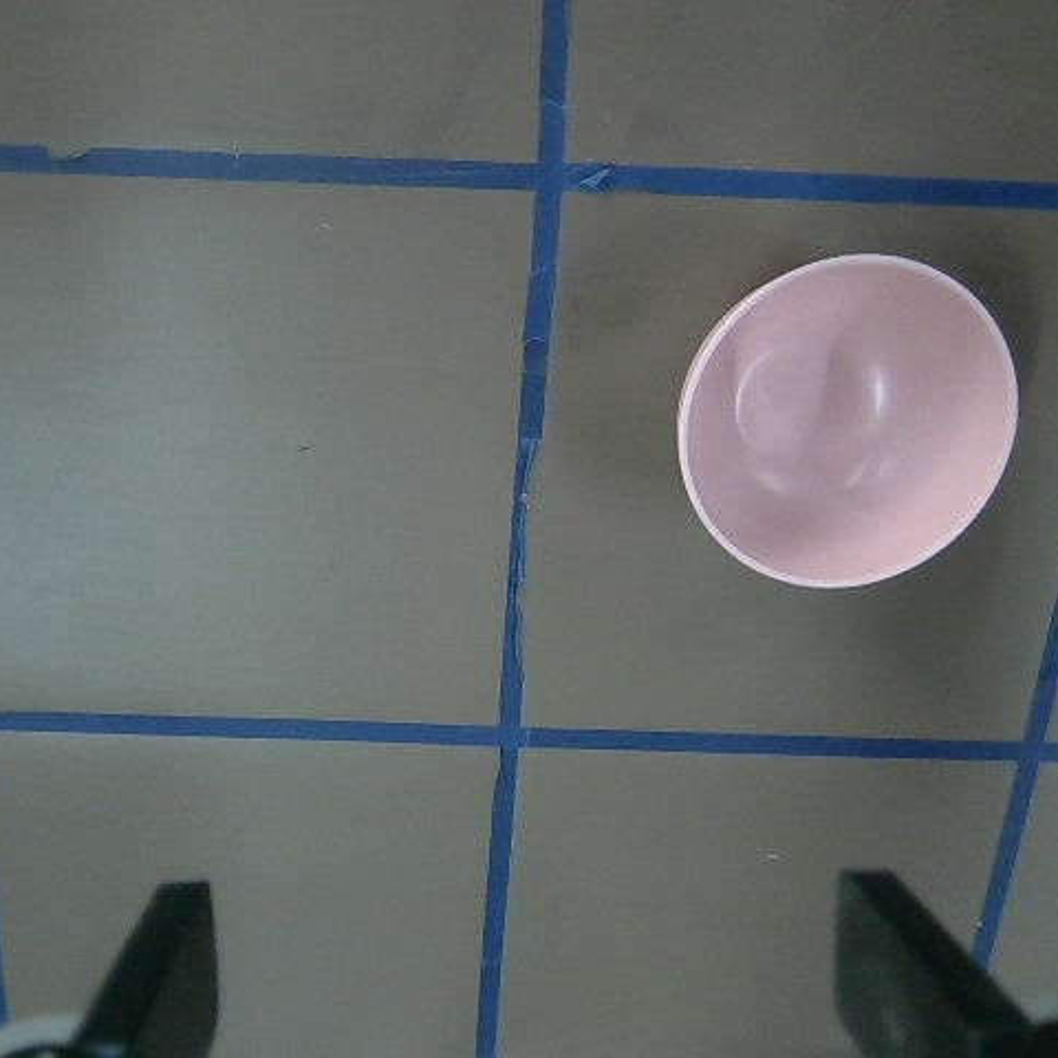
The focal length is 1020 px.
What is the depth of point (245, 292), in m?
0.40
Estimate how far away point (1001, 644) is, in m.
0.45
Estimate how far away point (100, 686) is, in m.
0.45
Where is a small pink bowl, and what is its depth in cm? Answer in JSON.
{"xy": [847, 406], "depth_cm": 40.5}
